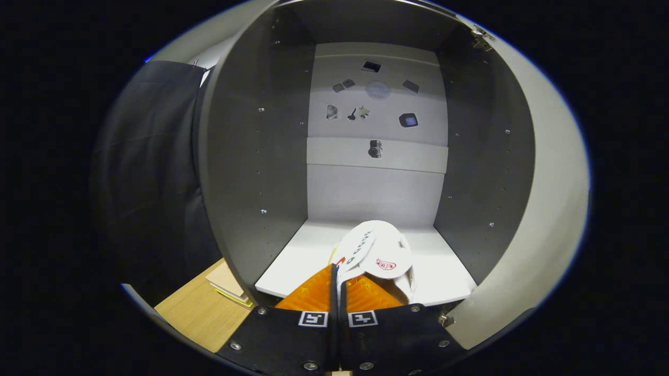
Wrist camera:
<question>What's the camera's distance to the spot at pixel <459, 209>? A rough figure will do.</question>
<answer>0.27 meters</answer>
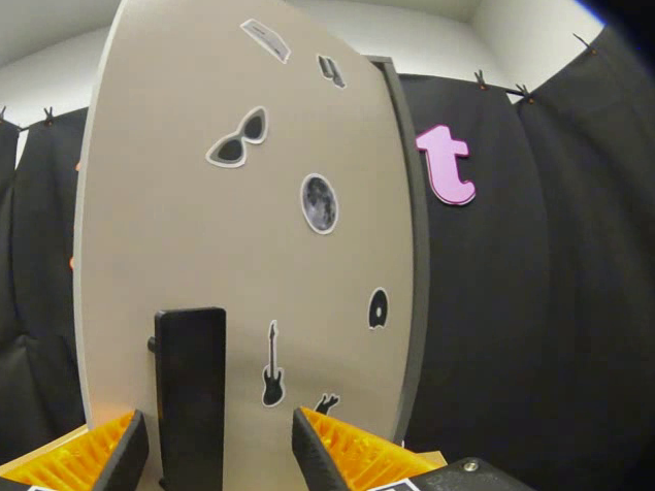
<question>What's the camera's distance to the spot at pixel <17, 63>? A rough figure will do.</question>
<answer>1.05 meters</answer>
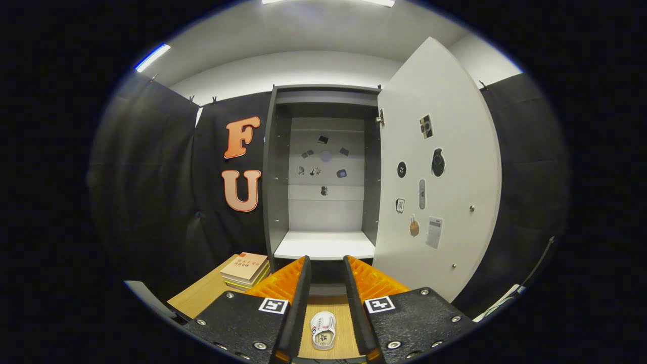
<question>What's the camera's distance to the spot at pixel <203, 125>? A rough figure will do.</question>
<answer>0.90 meters</answer>
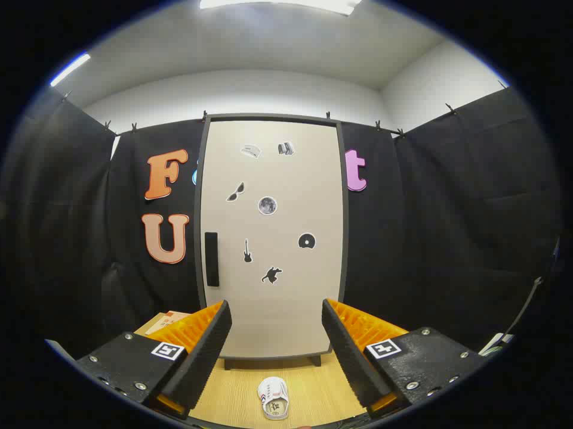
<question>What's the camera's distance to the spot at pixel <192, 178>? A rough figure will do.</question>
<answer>0.96 meters</answer>
